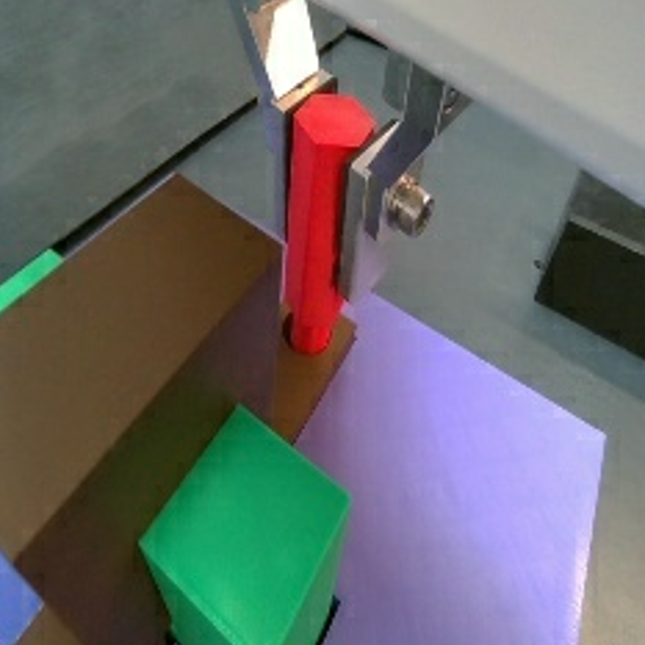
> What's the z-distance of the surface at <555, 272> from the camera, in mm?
~279 millimetres.
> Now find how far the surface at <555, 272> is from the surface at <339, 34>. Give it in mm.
~352 millimetres.
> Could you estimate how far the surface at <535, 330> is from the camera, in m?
~0.279 metres.
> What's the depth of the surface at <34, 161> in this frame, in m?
~0.271 metres.
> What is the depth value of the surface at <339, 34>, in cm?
~51.2 centimetres.
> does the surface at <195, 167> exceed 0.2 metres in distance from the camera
Yep.
